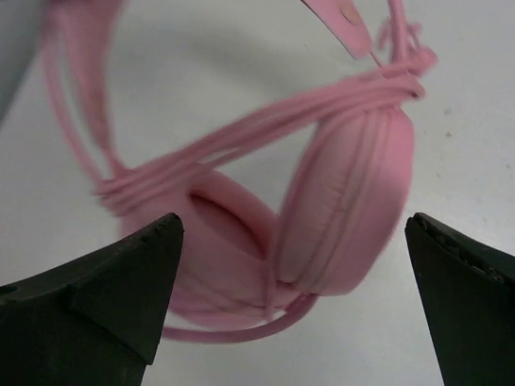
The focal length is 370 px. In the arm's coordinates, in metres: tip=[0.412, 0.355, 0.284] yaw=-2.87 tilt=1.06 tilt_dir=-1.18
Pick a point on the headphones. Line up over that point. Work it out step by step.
Headphones: at (240, 275)
Where the gripper would land: (347, 233)
Error right in the picture: about -0.030 m
Error up in the picture: about -0.023 m
Picture right, in the arm's axes = (cos(yaw), sin(yaw)) = (cos(-2.87), sin(-2.87)) = (-0.963, -0.268)
Picture up, in the arm's axes = (-sin(yaw), cos(yaw)) = (0.268, -0.963)
Move = error right * picture right + error up * picture up = -0.030 * (-0.963, -0.268) + (-0.023) * (0.268, -0.963) = (0.023, 0.030) m
Goal = tip + move = (0.412, 0.355) + (0.023, 0.030) = (0.435, 0.385) m
Distance to move = sqrt(0.023^2 + 0.030^2) = 0.038 m
Lined up to begin with (within 0.02 m)? 0.038 >= 0.02, so no
